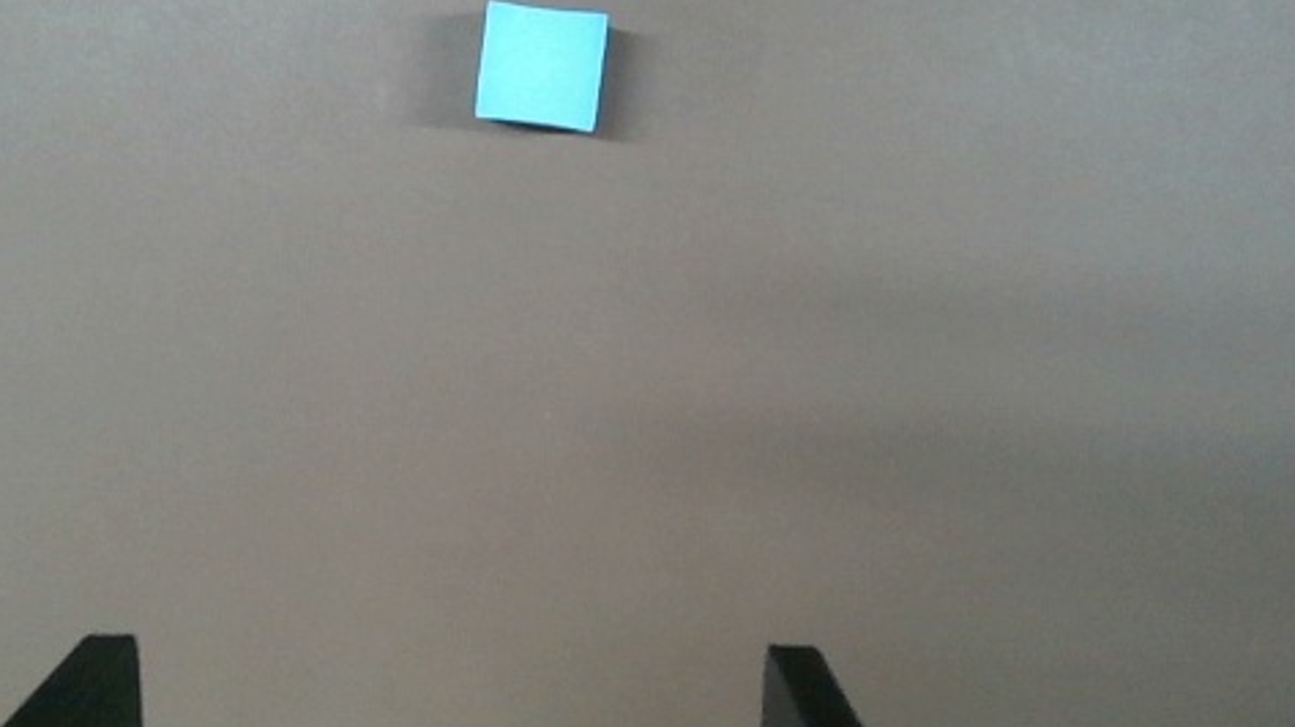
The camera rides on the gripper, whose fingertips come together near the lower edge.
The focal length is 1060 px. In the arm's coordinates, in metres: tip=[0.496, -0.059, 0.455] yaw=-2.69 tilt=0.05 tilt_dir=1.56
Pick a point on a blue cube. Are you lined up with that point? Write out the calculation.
Blue cube: pixel (542, 69)
Where the gripper would land: (521, 304)
Offset right in the image ~ 0.014 m
Offset up in the image ~ 0.130 m
Image right, in the arm's axes = (cos(yaw), sin(yaw)) = (cos(-2.69), sin(-2.69)) = (-0.900, -0.436)
Image up, in the arm's axes = (-sin(yaw), cos(yaw)) = (0.436, -0.900)
Move = offset right * image right + offset up * image up = 0.014 * (-0.900, -0.436) + 0.130 * (0.436, -0.900) = (0.044, -0.123) m
Target = tip + move = (0.496, -0.059) + (0.044, -0.123) = (0.540, -0.182) m
Length of the move = sqrt(0.044**2 + (-0.123)**2) = 0.131 m
Lined up (within 0.02 m)? 0.131 >= 0.02, so no
